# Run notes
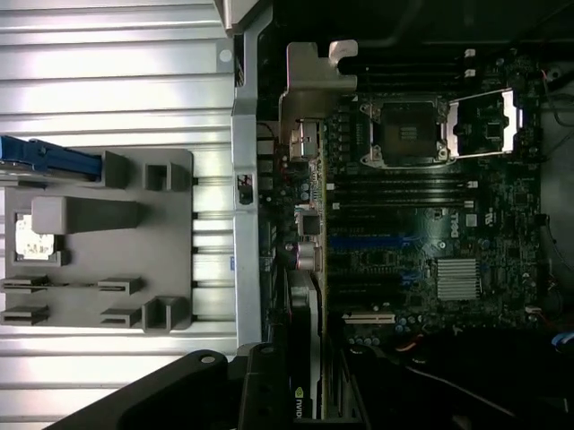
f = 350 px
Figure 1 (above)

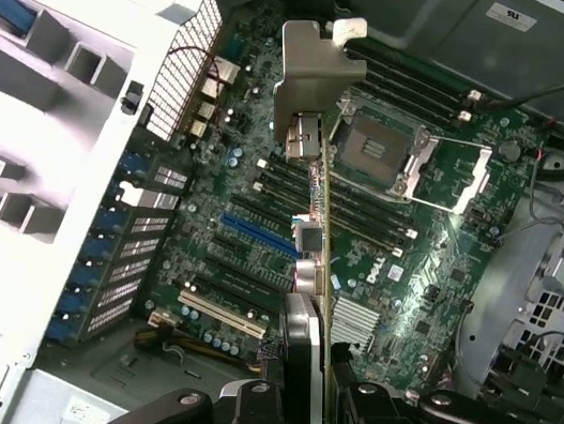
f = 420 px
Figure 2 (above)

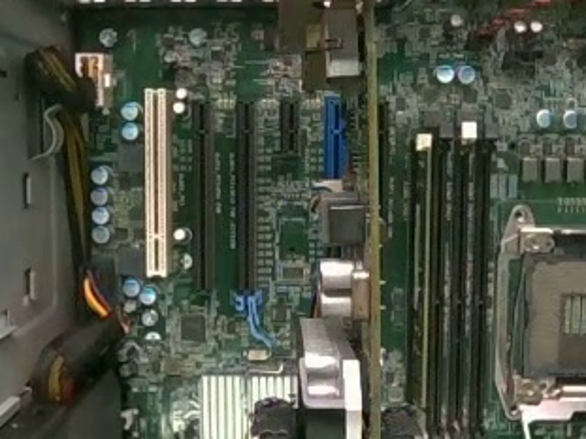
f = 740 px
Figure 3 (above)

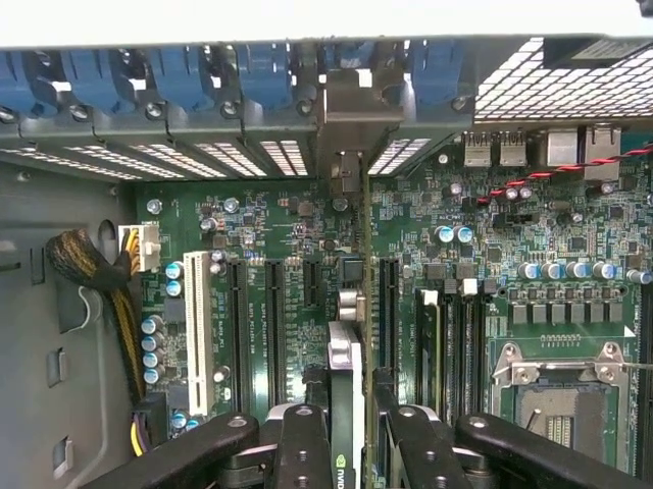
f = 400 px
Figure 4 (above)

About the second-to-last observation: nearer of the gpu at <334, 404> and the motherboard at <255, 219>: gpu
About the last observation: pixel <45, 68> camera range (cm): 10
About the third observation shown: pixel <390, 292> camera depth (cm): 35
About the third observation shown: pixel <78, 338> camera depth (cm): 29
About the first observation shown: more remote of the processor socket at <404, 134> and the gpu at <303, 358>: processor socket
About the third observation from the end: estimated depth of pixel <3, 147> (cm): 42
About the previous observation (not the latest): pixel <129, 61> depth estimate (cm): 34
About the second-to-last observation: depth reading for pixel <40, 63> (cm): 28
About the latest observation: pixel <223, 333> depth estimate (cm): 22
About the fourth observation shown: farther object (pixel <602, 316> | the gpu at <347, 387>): pixel <602, 316>
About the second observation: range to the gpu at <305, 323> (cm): 14
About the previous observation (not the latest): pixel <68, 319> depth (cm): 34
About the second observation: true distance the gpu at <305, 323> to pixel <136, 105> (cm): 18
